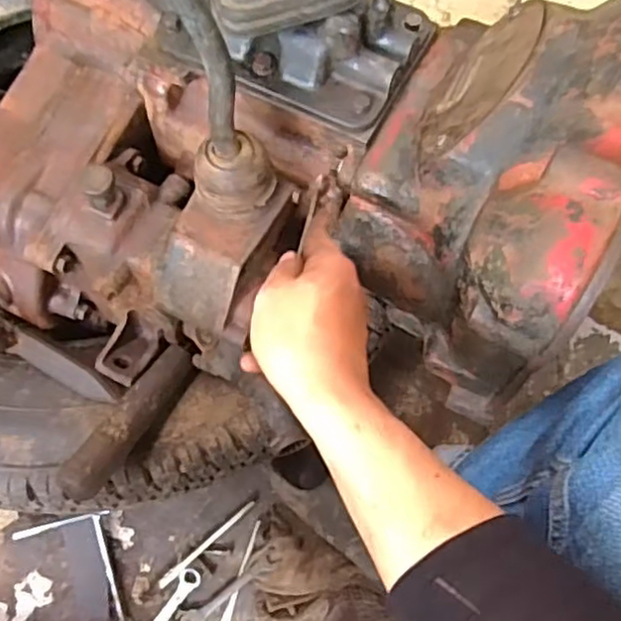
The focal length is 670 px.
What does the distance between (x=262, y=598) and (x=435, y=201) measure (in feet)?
1.62

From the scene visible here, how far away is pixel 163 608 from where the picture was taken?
74.1 centimetres

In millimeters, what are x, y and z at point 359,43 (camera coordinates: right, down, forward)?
(36, -197, 513)

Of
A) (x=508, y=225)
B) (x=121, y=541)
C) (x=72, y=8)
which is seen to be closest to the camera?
(x=508, y=225)

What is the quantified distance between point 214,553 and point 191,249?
409 mm

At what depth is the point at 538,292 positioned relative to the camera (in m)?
0.39

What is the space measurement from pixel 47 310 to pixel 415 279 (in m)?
0.34

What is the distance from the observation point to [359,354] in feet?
1.34

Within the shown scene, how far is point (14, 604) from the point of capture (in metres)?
0.73

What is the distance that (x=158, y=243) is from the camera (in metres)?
0.56

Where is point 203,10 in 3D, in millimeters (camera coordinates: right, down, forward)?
(-59, -165, 382)

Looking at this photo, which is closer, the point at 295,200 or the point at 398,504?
the point at 398,504

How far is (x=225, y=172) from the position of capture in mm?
492

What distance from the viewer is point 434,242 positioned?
1.677 feet

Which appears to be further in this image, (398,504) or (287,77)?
(287,77)

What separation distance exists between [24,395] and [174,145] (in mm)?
275

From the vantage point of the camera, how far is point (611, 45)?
43.6cm

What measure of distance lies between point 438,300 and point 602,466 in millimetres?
193

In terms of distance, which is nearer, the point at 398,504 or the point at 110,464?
the point at 398,504

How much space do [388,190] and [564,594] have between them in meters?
0.32

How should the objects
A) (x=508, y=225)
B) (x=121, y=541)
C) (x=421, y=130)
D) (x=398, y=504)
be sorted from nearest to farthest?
1. (x=398, y=504)
2. (x=508, y=225)
3. (x=421, y=130)
4. (x=121, y=541)

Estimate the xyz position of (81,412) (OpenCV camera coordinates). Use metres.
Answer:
(-0.219, 0.099, 0.632)

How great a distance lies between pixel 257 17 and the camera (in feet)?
1.61
